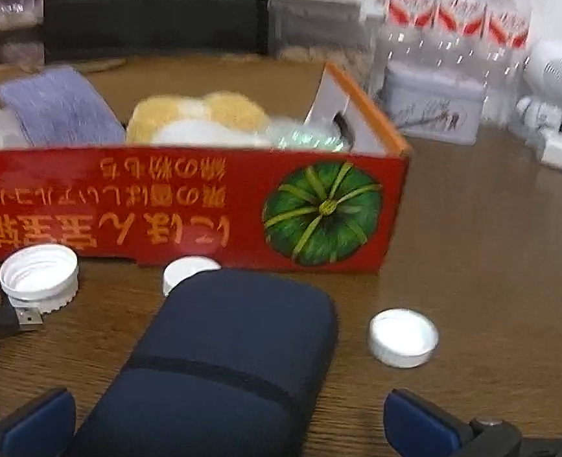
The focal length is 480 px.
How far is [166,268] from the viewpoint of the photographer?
0.824 feet

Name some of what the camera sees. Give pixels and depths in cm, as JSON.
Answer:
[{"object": "red box", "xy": [129, 210], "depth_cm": 23.0}, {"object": "table", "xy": [525, 308], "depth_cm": 25.0}, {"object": "navy pouch", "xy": [227, 379], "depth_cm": 14.8}]

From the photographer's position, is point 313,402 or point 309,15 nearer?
point 313,402

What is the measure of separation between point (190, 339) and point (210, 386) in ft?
0.076

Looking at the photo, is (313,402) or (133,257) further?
(133,257)

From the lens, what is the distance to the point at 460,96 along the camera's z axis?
1.546ft

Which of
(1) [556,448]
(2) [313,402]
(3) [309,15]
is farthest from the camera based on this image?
(3) [309,15]

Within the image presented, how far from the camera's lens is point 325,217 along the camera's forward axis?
24.0 centimetres

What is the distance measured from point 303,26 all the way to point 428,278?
0.315m

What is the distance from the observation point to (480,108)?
1.565ft

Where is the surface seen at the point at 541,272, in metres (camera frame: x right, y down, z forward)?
(0.172, 0.025, 0.285)

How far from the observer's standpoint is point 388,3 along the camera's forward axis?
0.509 m

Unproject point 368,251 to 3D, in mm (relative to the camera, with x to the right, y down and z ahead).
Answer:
(46, 11, 254)

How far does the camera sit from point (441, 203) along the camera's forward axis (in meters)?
0.355

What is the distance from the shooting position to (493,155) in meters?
0.474

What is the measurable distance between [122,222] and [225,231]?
52 mm

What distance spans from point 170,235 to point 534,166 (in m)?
0.404

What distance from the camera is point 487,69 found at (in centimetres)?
53.2
